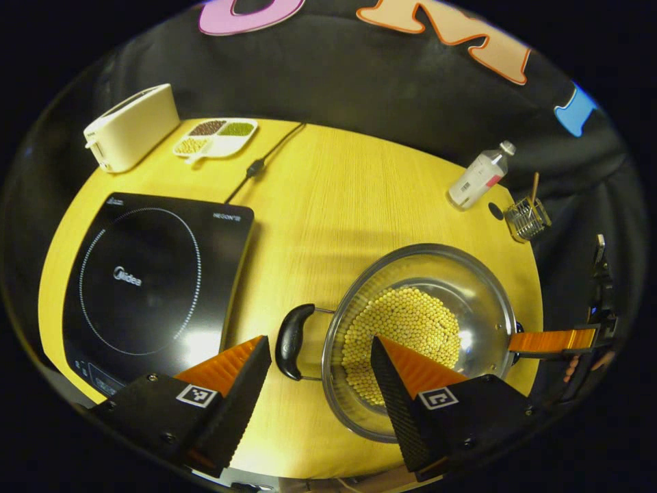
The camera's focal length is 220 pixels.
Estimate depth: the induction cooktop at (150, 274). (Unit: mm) approx. 184mm
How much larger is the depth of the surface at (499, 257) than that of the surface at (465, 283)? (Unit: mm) approx. 98mm
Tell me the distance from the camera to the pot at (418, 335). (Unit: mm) approx. 245mm
